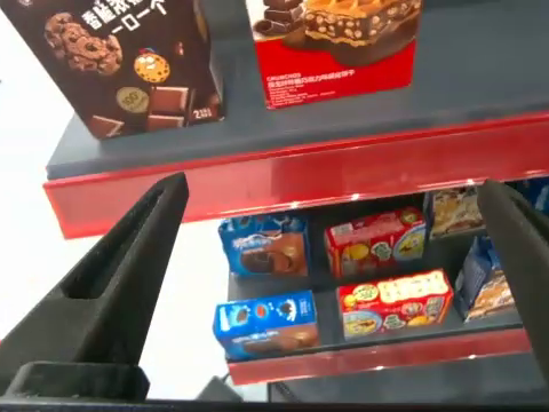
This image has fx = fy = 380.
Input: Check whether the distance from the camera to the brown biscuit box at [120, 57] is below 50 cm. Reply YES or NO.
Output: YES
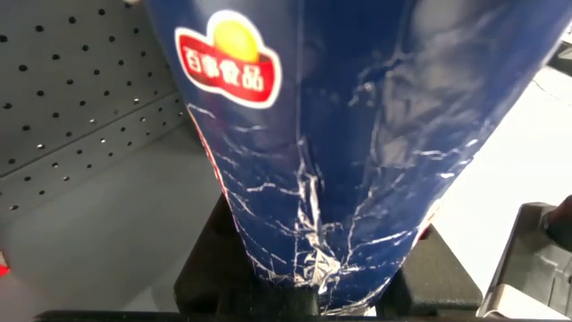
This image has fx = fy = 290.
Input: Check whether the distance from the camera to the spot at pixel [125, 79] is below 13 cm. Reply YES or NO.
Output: NO
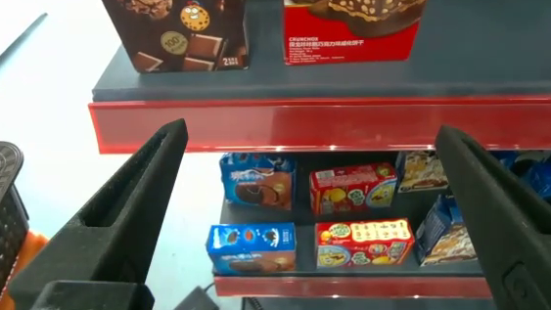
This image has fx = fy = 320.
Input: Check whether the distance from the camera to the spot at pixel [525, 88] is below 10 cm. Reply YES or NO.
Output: NO
